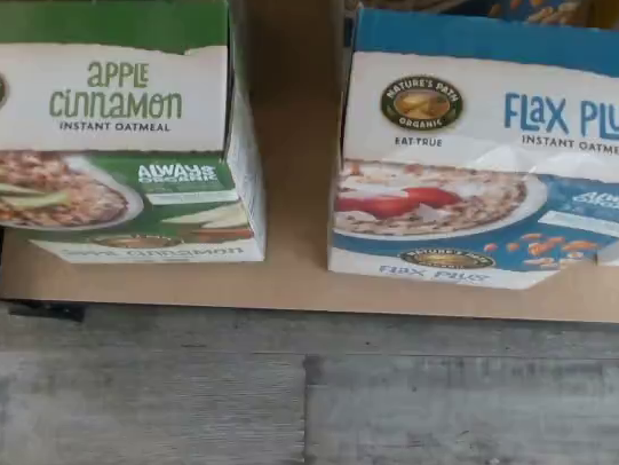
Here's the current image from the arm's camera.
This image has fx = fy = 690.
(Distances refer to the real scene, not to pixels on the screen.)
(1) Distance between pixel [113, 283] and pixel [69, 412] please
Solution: roughly 13.0 cm
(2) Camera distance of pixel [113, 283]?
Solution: About 44.7 cm.
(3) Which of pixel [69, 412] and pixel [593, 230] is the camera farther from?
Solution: Pixel [69, 412] sits farther back.
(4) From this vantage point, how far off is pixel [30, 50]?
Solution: About 26.0 cm.
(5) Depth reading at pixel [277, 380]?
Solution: 51.1 cm.
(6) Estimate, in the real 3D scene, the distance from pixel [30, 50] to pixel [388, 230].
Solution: ~17.0 cm
